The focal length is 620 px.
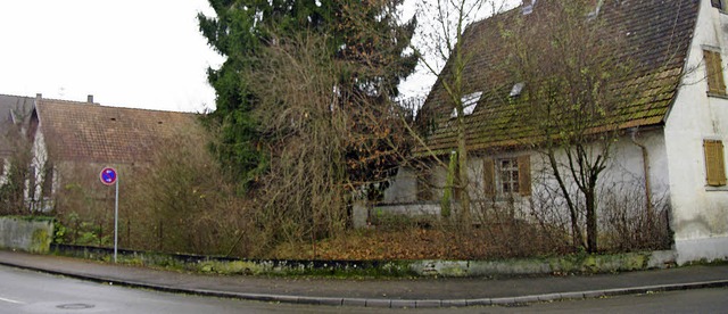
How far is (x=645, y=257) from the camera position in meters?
15.7

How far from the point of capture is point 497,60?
1716 cm

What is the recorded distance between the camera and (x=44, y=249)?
72.6 feet

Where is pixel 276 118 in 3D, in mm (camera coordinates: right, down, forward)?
(-2402, -1052, 16984)

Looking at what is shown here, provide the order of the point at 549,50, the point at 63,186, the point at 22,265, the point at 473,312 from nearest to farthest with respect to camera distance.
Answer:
the point at 473,312 < the point at 549,50 < the point at 22,265 < the point at 63,186

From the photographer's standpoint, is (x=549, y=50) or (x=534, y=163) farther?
(x=534, y=163)

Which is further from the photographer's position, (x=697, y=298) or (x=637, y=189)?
(x=637, y=189)

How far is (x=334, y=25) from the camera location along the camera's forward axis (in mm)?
18562

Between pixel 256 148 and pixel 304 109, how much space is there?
8.22 feet

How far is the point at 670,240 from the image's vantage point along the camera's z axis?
16.8 meters

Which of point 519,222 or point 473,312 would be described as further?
point 519,222

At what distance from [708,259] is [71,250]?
65.9 ft

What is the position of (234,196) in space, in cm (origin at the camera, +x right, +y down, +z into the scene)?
(-367, 112, 1750)

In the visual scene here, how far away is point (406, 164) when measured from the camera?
59.0 ft

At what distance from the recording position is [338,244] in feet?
54.0

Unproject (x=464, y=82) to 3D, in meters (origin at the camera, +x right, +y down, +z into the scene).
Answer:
(2.92, -2.16, 17.84)

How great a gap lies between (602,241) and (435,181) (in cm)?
499

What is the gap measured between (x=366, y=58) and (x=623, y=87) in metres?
7.10

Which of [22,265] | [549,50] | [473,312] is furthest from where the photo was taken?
[22,265]

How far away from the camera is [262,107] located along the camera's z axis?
1736cm

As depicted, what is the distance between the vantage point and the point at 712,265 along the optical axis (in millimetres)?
17125

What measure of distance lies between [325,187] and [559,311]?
744 centimetres

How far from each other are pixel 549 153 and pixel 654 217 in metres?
3.68
